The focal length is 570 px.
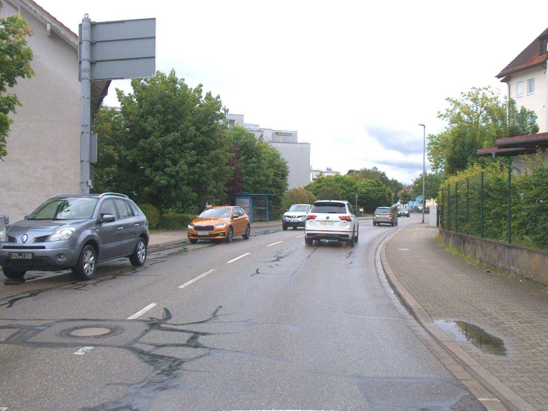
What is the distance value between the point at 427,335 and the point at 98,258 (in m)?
7.18

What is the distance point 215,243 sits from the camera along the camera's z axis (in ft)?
71.2

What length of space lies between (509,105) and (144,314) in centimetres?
4337

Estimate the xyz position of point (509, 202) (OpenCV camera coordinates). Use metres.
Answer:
(5.77, -0.08, 14.02)

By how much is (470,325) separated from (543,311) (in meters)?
1.51

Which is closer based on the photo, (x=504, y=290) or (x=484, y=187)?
(x=504, y=290)

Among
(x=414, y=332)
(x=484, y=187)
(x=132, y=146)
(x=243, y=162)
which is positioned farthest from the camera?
(x=243, y=162)

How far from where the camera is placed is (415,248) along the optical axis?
2000 cm

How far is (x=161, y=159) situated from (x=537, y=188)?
23.9 m

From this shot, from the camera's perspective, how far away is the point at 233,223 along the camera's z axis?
23093mm

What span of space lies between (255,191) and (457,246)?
106 feet

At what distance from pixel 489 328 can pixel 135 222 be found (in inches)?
336

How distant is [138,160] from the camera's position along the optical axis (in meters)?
31.2

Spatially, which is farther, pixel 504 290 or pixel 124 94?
pixel 124 94

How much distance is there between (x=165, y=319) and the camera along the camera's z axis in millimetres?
7333

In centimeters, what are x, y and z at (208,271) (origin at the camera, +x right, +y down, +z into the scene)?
(-146, 140, 1260)

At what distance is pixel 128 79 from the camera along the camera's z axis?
1785cm

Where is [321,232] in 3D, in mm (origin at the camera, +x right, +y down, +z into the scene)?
(1685, 914, 20102)

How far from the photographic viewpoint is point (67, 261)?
10924 mm

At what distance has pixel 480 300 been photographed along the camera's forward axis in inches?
362

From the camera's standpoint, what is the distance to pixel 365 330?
732 cm

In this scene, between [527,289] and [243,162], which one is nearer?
[527,289]

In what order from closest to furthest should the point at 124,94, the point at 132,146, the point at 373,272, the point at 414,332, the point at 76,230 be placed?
the point at 414,332 < the point at 76,230 < the point at 373,272 < the point at 132,146 < the point at 124,94
